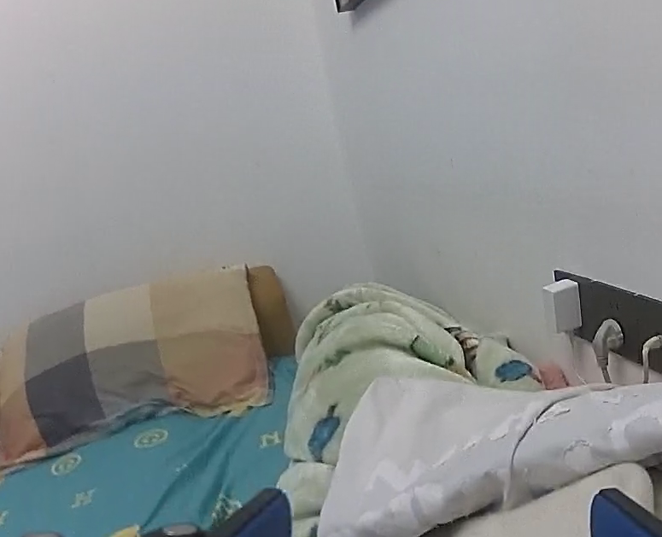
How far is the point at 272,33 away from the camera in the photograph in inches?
65.02

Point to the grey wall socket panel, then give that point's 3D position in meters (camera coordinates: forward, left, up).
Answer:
(635, 327), at (0.659, -0.343, -0.062)

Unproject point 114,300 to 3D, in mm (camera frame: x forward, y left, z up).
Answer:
(1524, 542, -66)

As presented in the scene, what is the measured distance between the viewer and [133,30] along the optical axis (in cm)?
157.6

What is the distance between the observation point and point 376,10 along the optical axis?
1.24 m

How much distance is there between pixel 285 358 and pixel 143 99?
2.565 ft

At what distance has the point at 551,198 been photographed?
80.3cm

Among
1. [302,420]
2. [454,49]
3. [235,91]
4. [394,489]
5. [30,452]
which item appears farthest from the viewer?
[235,91]

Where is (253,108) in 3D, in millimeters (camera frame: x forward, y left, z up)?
(1671, 216, 430)

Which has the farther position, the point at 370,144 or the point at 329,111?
the point at 329,111

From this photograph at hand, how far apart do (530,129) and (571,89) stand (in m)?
0.12

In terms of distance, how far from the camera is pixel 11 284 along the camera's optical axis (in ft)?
5.20

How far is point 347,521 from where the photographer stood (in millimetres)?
423

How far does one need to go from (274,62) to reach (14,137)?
732mm

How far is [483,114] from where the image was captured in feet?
3.03

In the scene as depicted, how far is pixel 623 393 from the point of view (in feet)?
1.21

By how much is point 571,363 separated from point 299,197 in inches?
41.03

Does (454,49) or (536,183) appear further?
(454,49)
